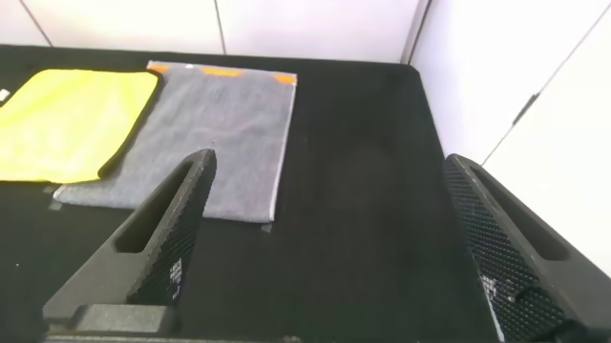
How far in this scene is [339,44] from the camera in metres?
0.712

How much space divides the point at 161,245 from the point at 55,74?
0.782m

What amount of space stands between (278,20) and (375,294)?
23.09 inches

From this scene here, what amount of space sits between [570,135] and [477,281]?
213 millimetres

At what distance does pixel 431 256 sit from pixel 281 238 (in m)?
0.206

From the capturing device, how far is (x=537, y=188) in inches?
12.49

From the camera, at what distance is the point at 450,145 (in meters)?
0.526

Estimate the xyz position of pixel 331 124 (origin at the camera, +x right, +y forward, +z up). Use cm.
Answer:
(5.3, 58.4, 9.6)

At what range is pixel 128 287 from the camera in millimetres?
68

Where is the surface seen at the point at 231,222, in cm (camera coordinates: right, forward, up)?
(-10.3, 44.7, -6.8)

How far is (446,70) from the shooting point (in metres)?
0.551

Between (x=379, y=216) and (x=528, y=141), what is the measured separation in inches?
8.14

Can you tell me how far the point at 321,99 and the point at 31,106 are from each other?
1.823ft

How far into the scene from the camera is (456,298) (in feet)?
1.266

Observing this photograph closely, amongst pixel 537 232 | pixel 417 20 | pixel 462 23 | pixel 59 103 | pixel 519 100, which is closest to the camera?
pixel 537 232

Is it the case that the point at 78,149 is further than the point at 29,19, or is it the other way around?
the point at 29,19

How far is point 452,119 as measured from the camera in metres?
0.518

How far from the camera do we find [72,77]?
2.114ft

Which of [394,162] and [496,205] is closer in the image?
[496,205]

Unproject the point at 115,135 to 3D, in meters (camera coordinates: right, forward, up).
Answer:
(-0.330, 0.540, 0.069)

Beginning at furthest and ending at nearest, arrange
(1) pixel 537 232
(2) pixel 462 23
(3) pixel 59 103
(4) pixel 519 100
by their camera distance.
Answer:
(3) pixel 59 103
(2) pixel 462 23
(4) pixel 519 100
(1) pixel 537 232

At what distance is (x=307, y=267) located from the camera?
0.408 metres
